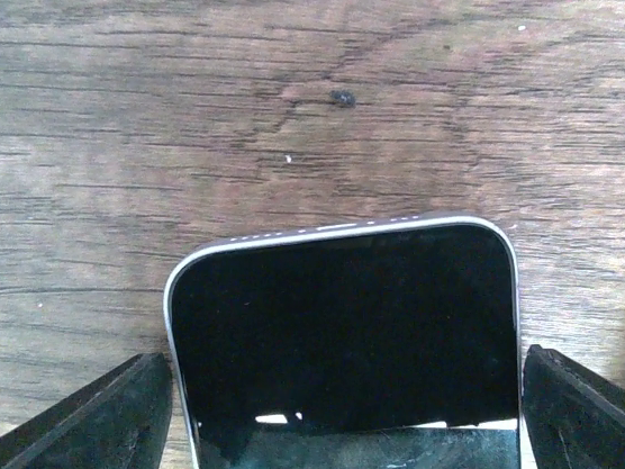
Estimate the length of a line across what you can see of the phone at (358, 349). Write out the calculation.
Actual size ≈ 7.2 cm
Endpoints: (170, 349), (519, 349)
Apparent size = 519 − 170 = 349 px
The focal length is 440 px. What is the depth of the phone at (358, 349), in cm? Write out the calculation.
Distance from the camera = focal length × actual size ÷ apparent size = 440 × 7.2 ÷ 349 = 9.1 cm
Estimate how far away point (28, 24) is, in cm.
8.2
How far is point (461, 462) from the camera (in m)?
0.095
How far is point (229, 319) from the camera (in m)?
0.087
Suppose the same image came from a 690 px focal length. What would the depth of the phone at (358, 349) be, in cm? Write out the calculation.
Distance from the camera = focal length × actual size ÷ apparent size = 690 × 7.2 ÷ 349 = 14.2 cm
